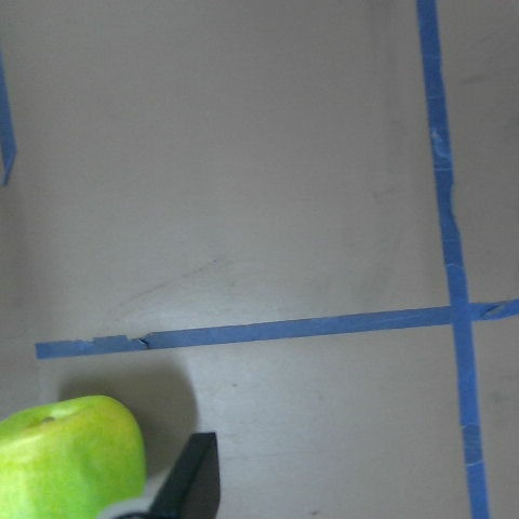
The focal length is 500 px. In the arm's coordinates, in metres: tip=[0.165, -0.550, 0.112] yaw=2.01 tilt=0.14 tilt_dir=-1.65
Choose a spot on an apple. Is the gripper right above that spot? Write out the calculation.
Apple: at (63, 460)
Where the gripper would land: (379, 355)
Error right in the image ≈ -0.146 m
Error up in the image ≈ -0.035 m
Image right, in the arm's axes = (cos(yaw), sin(yaw)) = (cos(2.01), sin(2.01)) = (-0.425, 0.905)
Image up, in the arm's axes = (-sin(yaw), cos(yaw)) = (-0.905, -0.425)
Move = error right × image right + error up × image up = -0.146 × (-0.425, 0.905) + (-0.035) × (-0.905, -0.425) = (0.094, -0.117) m
Target = tip + move = (0.165, -0.550) + (0.094, -0.117) = (0.259, -0.667) m
Distance to move = √(0.094² + (-0.117)²) = 0.150 m
Lined up (within 0.02 m)? 0.150 ≥ 0.02, so no
